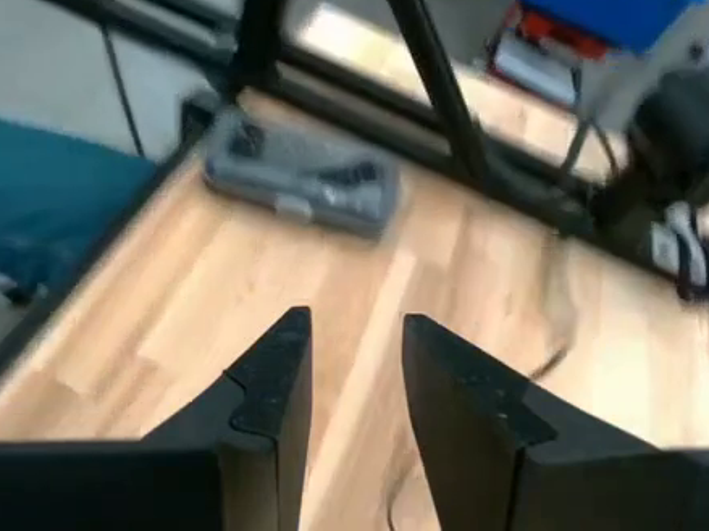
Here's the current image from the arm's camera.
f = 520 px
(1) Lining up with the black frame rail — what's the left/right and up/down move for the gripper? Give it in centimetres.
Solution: Approximately 7.3 cm left and 5.1 cm up.
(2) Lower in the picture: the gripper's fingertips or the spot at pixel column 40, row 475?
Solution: In the picture, the spot at pixel column 40, row 475 appears lower than the gripper's fingertips.
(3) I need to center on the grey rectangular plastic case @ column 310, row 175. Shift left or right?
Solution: Going by the photo, left.
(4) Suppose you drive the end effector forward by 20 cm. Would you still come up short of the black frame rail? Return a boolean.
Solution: True
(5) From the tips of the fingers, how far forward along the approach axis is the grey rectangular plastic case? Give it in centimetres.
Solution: 30.9 cm in the pointing direction.
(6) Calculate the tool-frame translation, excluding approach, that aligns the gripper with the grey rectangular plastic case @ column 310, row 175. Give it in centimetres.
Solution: It's 1.2 cm left and 3.9 cm down in the gripper's frame.
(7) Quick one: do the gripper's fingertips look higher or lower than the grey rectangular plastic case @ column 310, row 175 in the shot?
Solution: The gripper's fingertips are lower in the shot.
